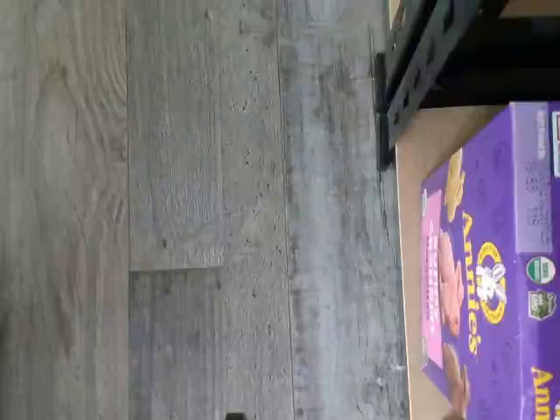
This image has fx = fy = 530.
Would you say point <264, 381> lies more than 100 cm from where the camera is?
No.

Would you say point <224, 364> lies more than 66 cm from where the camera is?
No.

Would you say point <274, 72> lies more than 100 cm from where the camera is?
No.

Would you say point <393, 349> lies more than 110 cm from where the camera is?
No.

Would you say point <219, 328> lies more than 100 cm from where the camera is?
No.

